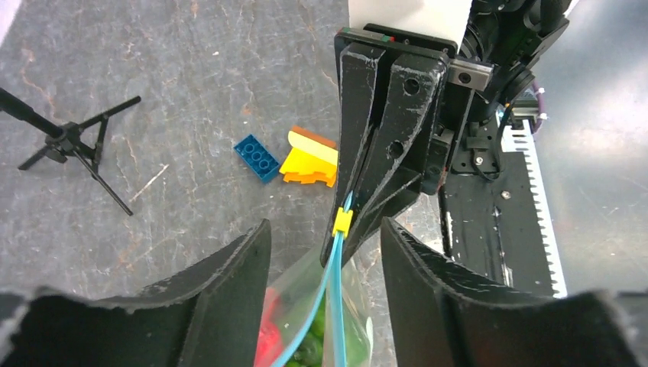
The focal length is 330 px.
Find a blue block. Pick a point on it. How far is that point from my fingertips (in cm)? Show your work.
Where the fingertips would meet: at (324, 225), depth ≈ 14.9 cm
Blue block: at (251, 149), depth ≈ 44.8 cm
Ahead = object depth − fingertip depth = 44.8 − 14.9 = 29.9 cm
Right of the fingertips ≈ -10.4 cm
Down from the fingertips ≈ -6.6 cm
Total distance = √(ahead² + right² + down²) = √(29.9² + (-10.4)² + (-6.6)²) = 32.3 cm
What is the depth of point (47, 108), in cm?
50.4
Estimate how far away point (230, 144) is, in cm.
46.8
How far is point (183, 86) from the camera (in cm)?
50.8
